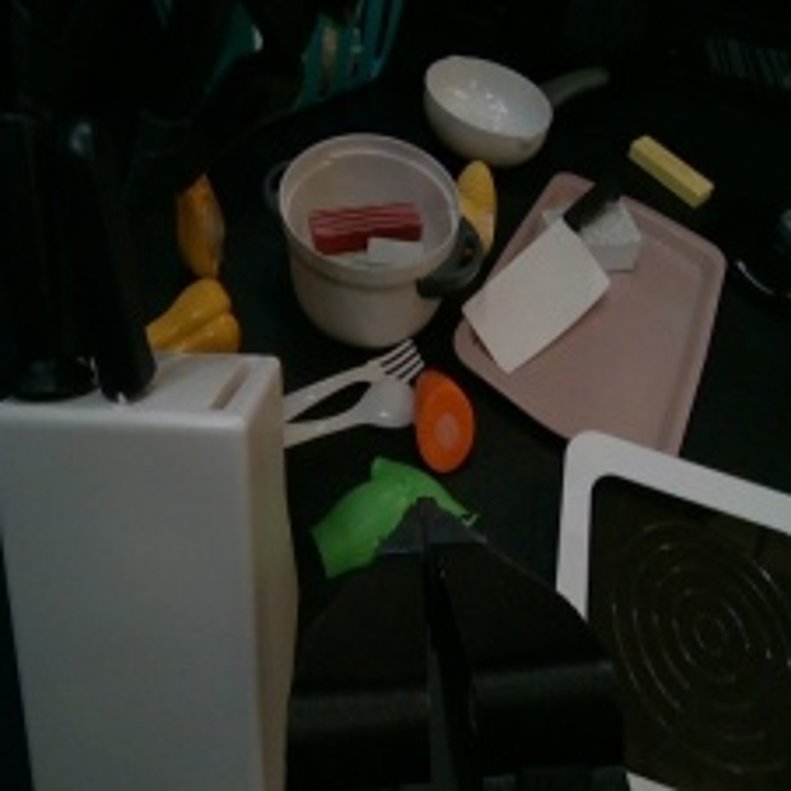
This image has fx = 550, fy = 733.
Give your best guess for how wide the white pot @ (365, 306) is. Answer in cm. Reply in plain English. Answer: Somewhere near 10.3cm.
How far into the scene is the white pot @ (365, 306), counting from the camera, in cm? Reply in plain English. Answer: The camera is 30.0cm from the white pot @ (365, 306).
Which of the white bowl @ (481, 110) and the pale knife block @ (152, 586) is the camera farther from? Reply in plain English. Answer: I'd go with the white bowl.
